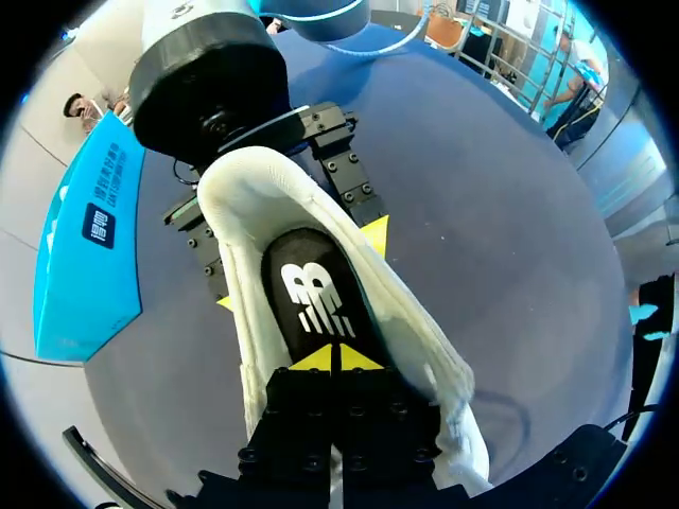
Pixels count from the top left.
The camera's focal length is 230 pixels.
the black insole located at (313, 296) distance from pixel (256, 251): 4.0 cm
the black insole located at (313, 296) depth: 12.4 cm
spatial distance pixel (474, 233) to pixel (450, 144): 10.8 cm
